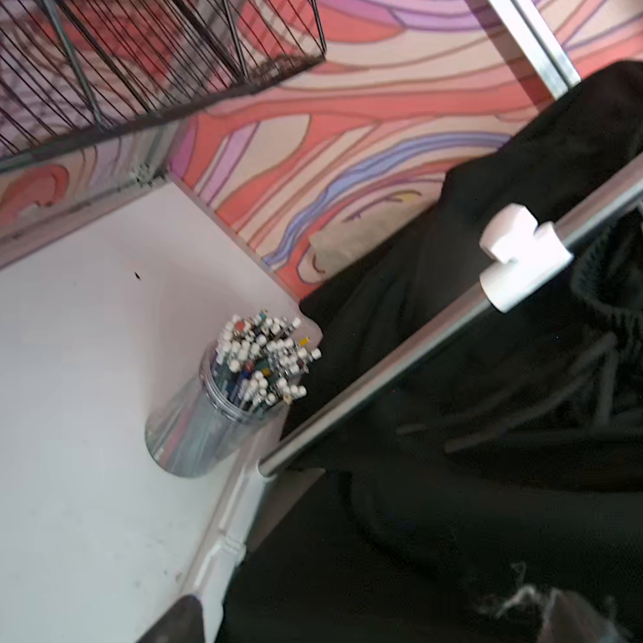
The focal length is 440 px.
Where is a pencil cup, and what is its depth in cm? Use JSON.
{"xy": [198, 430], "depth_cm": 39.2}
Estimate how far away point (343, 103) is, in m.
0.56
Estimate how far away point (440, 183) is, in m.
0.59
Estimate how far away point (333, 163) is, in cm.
60.7
